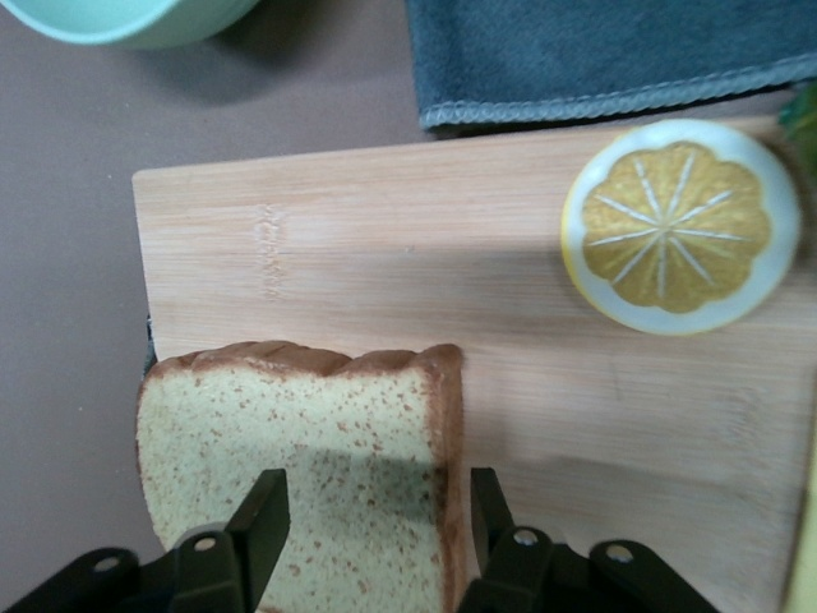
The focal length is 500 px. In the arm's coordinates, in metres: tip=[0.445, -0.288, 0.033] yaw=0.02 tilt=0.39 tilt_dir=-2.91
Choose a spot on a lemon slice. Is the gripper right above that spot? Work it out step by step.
Lemon slice: at (668, 224)
Where the gripper would land: (385, 480)
Error right in the picture ≈ 0.082 m
Error up in the picture ≈ 0.085 m
Picture right, in the arm's axes = (cos(yaw), sin(yaw)) = (cos(0.02), sin(0.02)) = (1.000, 0.020)
Picture up, in the arm's axes = (-sin(yaw), cos(yaw)) = (-0.020, 1.000)
Move = error right × picture right + error up × picture up = 0.082 × (1.000, 0.020) + 0.085 × (-0.020, 1.000) = (0.080, 0.087) m
New position = tip + move = (0.445, -0.288) + (0.080, 0.087) = (0.525, -0.201) m
Length of the move = √(0.080² + 0.087²) = 0.118 m
Lined up (within 0.02 m)? 0.118 ≥ 0.02, so no
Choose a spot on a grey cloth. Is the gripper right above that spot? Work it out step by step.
Grey cloth: at (600, 52)
Where the gripper would land: (385, 480)
Error right in the picture ≈ 0.062 m
Error up in the picture ≈ 0.135 m
Picture right, in the arm's axes = (cos(yaw), sin(yaw)) = (cos(0.02), sin(0.02)) = (1.000, 0.020)
Picture up, in the arm's axes = (-sin(yaw), cos(yaw)) = (-0.020, 1.000)
Move = error right × picture right + error up × picture up = 0.062 × (1.000, 0.020) + 0.135 × (-0.020, 1.000) = (0.059, 0.136) m
New position = tip + move = (0.445, -0.288) + (0.059, 0.136) = (0.504, -0.152) m
Length of the move = √(0.059² + 0.136²) = 0.148 m
Lined up (within 0.02 m)? 0.148 ≥ 0.02, so no
